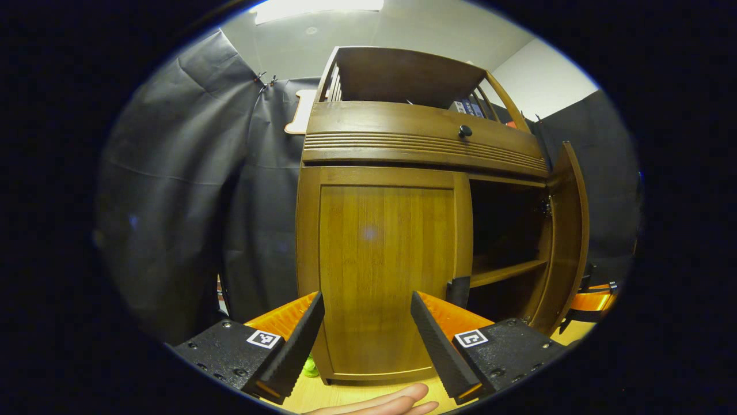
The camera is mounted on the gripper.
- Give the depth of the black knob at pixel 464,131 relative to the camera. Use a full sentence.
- The depth of the black knob at pixel 464,131 is 28.1 centimeters.
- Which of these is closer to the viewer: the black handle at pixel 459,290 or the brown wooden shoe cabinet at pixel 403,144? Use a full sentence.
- Between the black handle at pixel 459,290 and the brown wooden shoe cabinet at pixel 403,144, the one more in the foreground is the black handle.
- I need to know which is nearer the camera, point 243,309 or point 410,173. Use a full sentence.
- Point 243,309 and point 410,173 differ in depth, and the closer of them is point 410,173.
